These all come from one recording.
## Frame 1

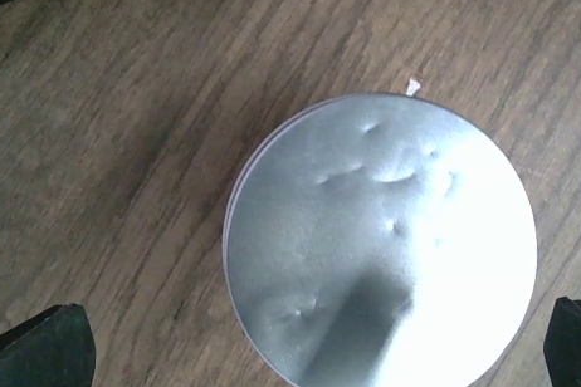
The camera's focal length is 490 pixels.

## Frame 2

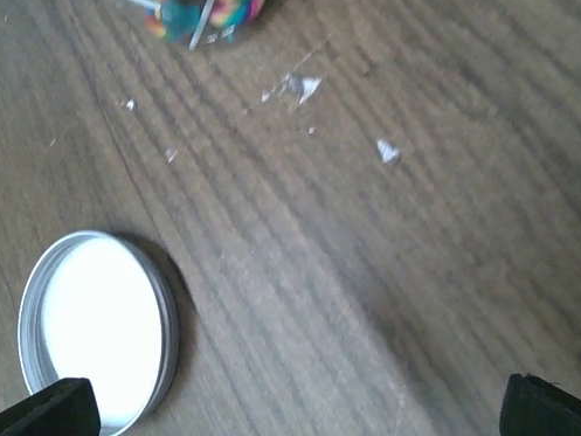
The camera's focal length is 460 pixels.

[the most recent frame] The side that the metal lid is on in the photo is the left.
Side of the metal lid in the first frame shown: right.
